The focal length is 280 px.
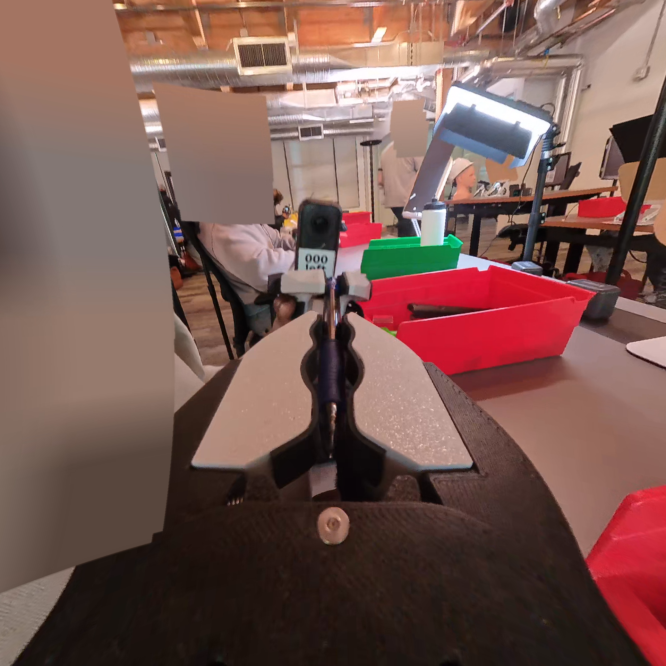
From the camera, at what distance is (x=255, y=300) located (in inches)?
42.58

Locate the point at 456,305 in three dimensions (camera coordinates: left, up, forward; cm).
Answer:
(-25.6, 5.8, 58.0)

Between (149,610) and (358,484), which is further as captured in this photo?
(358,484)

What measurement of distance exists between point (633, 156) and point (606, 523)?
2.12 m

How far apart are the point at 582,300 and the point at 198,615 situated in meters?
0.52

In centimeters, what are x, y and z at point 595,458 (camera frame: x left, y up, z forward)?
(-25.5, -12.2, 27.1)

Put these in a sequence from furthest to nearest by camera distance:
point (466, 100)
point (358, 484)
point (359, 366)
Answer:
point (466, 100) > point (358, 484) > point (359, 366)

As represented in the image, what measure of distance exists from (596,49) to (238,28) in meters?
5.04

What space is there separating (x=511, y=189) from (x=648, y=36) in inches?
147.37

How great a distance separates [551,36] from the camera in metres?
3.84

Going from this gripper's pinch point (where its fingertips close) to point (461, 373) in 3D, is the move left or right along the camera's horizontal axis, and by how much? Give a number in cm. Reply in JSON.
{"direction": "right", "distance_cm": 19.1}

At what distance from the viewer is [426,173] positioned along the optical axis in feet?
4.05

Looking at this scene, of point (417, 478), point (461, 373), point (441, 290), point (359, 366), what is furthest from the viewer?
point (441, 290)

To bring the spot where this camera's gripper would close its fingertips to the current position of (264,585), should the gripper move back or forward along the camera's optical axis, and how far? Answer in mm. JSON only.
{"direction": "back", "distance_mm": 102}

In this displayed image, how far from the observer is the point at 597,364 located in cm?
40.4

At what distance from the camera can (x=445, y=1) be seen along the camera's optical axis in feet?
11.05

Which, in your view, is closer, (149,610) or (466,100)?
(149,610)

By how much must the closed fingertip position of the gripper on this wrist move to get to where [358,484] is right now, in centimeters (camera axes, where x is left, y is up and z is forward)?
(-2.4, -14.5, 10.8)

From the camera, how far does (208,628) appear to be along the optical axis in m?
0.04

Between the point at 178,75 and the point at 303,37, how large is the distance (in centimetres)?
180.1

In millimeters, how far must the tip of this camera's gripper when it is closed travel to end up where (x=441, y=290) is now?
480

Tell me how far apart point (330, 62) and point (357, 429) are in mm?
5268

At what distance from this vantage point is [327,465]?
0.29 metres

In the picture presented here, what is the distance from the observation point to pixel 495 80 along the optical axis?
450.7 cm

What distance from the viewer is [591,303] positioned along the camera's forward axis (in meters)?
0.52

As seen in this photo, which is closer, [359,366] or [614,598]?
[359,366]

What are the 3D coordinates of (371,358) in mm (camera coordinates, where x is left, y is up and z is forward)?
(-13, -9, 97)
